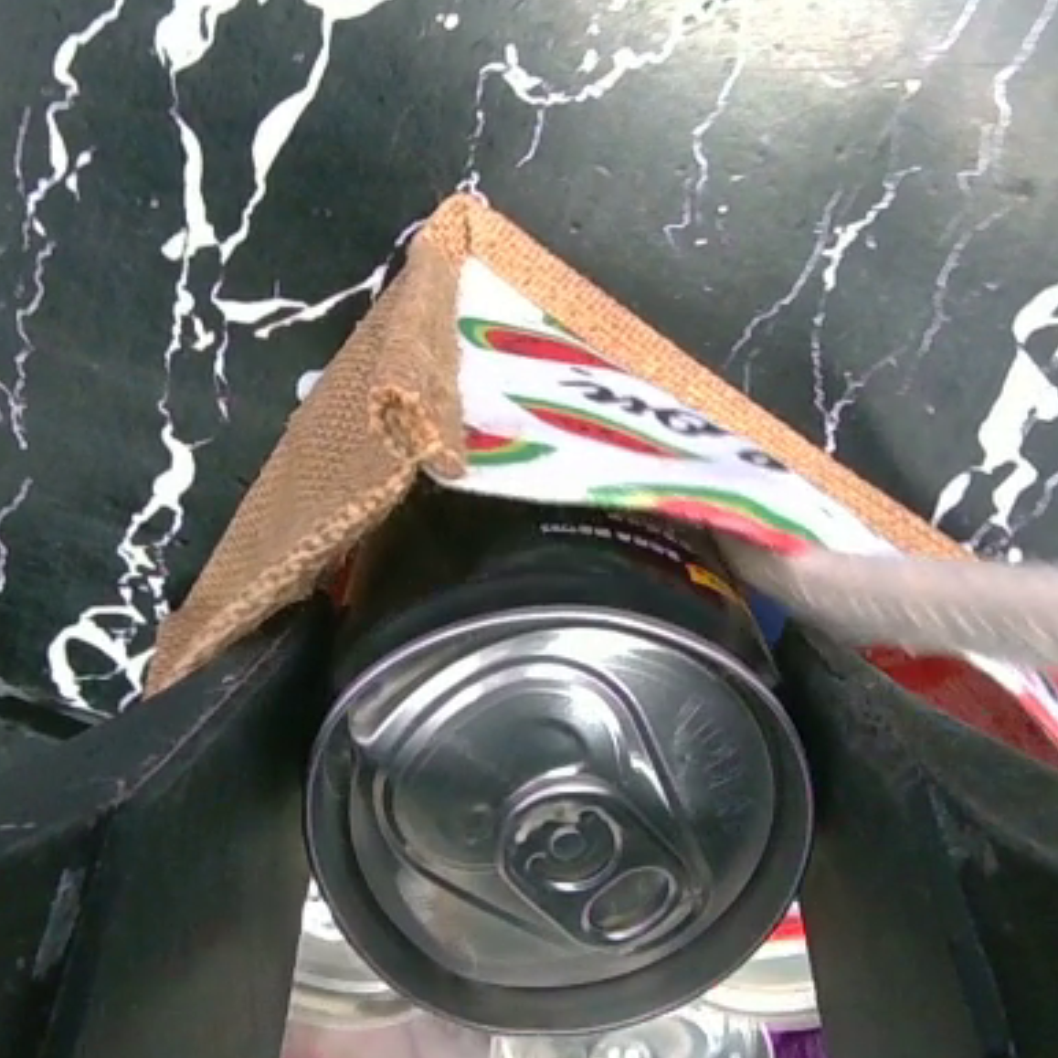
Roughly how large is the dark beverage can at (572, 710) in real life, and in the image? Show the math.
Real size ~ 6.1 cm
Edges: (531, 1030), (598, 511)
Apparent size = sqrt((598 - 531)**2 + (1030 - 511)**2) = 523 px
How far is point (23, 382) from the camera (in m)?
0.266
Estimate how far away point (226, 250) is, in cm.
25.5
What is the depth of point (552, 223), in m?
0.255
